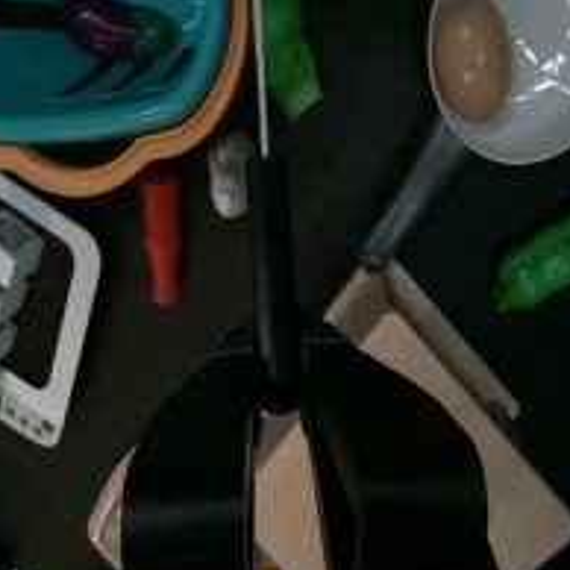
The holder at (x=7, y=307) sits 13.2 inches from the camera.
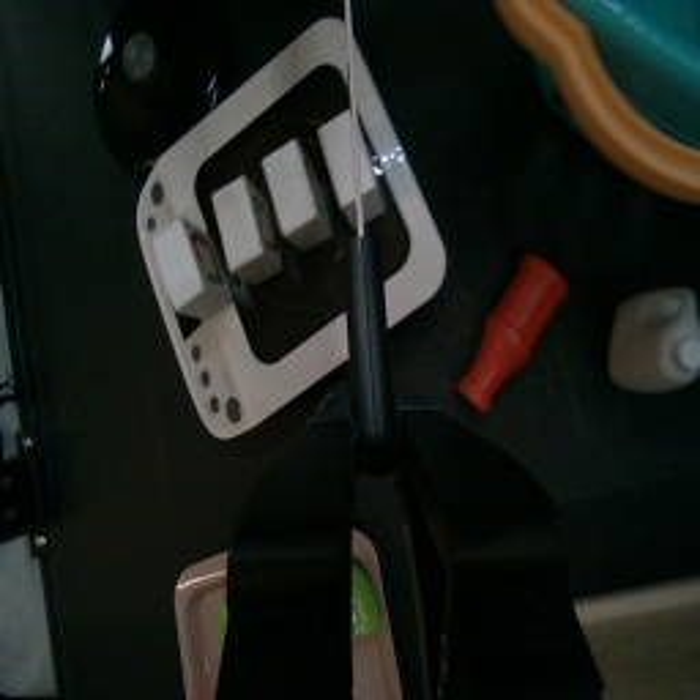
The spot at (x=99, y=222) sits 13.0 inches from the camera.
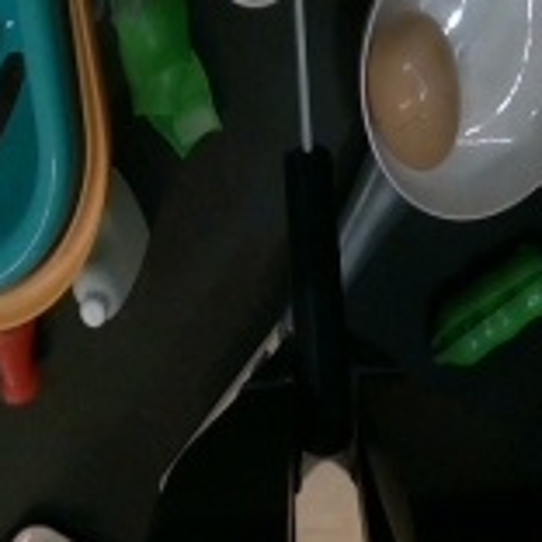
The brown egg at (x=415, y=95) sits 9.7 inches from the camera.
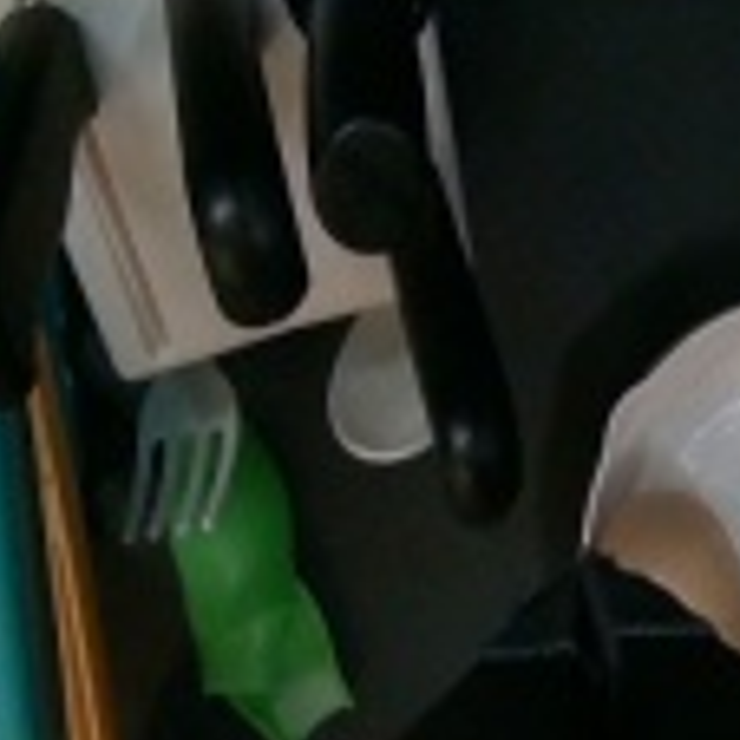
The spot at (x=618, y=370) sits 11.4 inches from the camera.
